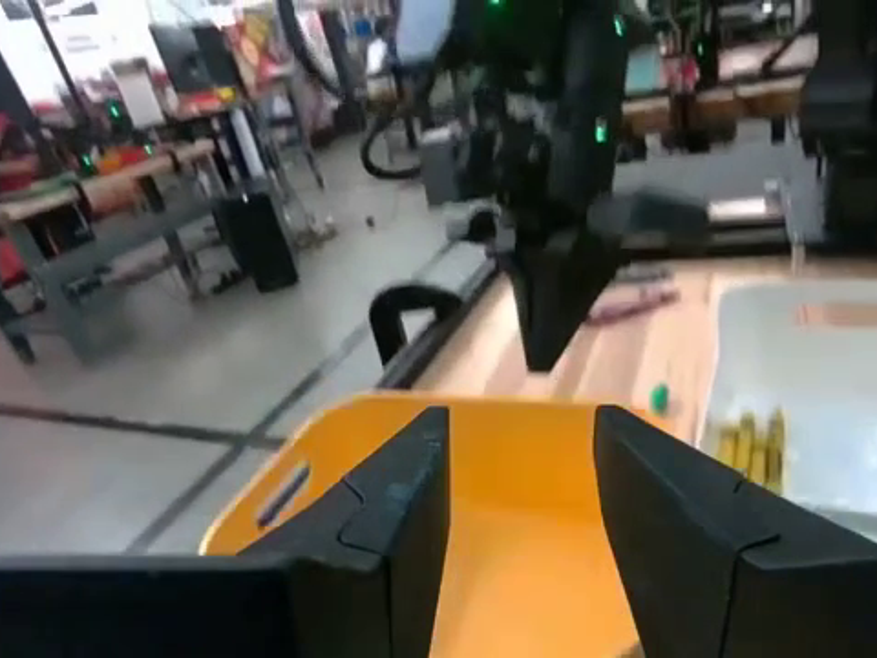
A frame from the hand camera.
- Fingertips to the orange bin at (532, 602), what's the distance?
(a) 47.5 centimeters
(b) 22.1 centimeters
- b
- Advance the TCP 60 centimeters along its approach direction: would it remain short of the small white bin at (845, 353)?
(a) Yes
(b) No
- b
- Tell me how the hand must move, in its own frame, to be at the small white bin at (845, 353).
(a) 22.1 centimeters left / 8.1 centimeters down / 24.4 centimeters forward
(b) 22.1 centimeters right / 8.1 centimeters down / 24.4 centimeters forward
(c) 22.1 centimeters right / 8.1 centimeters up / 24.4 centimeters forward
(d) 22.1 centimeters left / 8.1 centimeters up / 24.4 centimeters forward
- b
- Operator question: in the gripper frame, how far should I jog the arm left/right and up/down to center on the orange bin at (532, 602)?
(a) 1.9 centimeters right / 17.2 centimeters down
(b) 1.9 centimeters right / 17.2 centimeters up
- a
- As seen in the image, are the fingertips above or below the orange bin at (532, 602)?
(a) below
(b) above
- b
